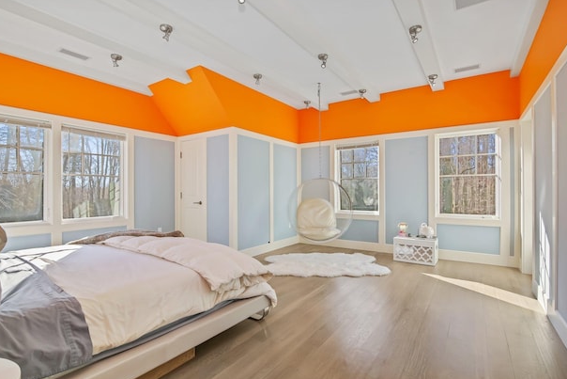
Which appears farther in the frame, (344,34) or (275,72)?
(275,72)

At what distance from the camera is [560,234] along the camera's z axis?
2059 millimetres

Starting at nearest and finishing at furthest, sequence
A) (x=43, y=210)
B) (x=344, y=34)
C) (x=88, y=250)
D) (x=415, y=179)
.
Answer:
(x=88, y=250) < (x=344, y=34) < (x=43, y=210) < (x=415, y=179)

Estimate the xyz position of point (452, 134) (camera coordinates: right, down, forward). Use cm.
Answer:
(266, -85, 438)

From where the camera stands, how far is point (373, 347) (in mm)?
1970

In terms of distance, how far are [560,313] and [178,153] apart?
5268mm

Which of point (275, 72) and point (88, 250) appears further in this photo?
point (275, 72)

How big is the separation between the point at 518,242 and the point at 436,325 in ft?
8.52

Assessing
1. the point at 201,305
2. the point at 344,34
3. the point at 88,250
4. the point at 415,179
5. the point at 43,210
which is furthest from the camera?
the point at 415,179

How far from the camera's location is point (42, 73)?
12.0 feet

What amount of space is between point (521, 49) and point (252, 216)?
422 cm

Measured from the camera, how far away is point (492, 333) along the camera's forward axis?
2126mm

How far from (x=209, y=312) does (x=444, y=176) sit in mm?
4106

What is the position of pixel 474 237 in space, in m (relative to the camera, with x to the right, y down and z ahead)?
(2.87, 0.72, 4.17)

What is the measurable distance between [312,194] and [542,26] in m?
3.24

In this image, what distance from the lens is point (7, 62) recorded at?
3392 mm

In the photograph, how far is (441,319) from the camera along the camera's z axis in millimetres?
2381

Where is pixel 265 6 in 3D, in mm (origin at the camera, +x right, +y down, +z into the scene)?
(-157, -1599, 2491)

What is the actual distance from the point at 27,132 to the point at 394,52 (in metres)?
4.68

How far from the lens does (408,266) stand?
4014 mm

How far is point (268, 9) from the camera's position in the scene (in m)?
2.54

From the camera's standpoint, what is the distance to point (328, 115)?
562 cm

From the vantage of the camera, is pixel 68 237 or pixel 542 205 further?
pixel 68 237
